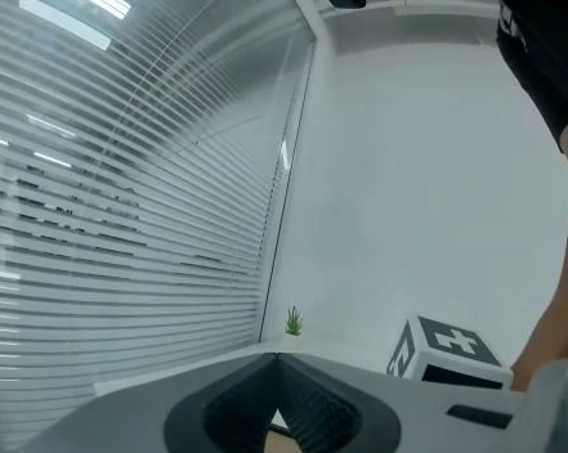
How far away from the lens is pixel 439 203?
0.655 metres

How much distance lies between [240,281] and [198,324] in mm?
211

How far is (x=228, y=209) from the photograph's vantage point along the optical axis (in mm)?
617

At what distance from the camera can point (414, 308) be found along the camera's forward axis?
588 millimetres

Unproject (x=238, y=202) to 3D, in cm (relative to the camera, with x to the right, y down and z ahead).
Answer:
(-15.3, -8.3, 65.8)

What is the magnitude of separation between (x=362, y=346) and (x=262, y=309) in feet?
1.410

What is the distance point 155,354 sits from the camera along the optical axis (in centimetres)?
37.4

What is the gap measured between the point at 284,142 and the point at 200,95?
1.487ft

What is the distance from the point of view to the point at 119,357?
0.296m

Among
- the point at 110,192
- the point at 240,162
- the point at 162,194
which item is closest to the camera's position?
the point at 110,192

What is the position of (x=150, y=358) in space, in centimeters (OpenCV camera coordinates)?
(-34.2, 32.0, 36.1)

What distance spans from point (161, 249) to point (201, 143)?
29.8 centimetres

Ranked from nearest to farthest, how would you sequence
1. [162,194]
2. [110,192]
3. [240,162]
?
[110,192] < [162,194] < [240,162]

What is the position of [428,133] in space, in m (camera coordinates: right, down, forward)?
(0.646, -0.446, 0.744)

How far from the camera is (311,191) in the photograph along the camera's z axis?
2.734 feet

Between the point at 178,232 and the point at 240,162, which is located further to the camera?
the point at 240,162

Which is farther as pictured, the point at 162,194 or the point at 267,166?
the point at 267,166

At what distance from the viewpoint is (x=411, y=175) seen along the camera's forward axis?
71.7 centimetres

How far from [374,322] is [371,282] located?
0.496ft

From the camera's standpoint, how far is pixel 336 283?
0.702 metres

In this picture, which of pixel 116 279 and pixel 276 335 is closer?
pixel 116 279

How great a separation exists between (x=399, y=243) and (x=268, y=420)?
0.743m

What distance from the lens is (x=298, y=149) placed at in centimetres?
90.6
